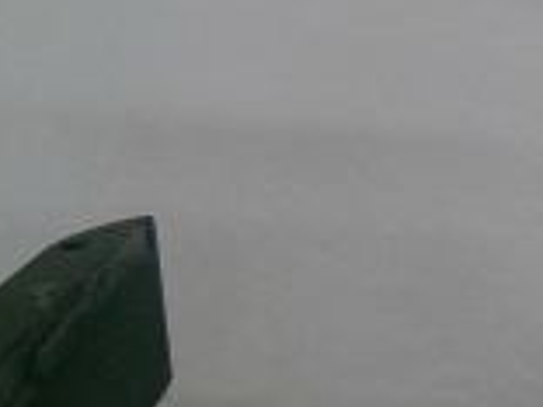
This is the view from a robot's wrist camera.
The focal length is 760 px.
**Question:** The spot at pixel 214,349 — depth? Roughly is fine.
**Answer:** 5 in, roughly.

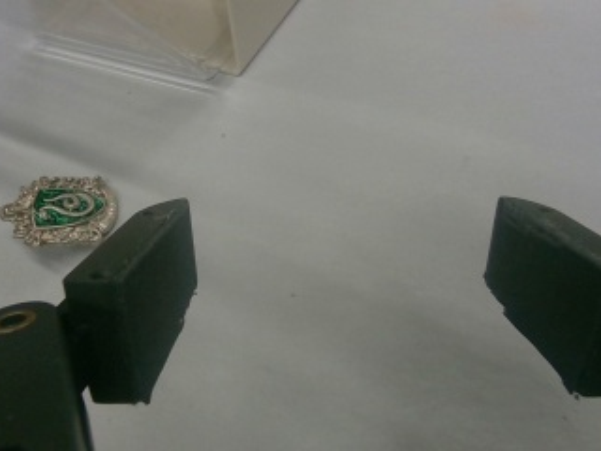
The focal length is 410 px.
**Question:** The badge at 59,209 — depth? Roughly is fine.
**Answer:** 6 in, roughly.

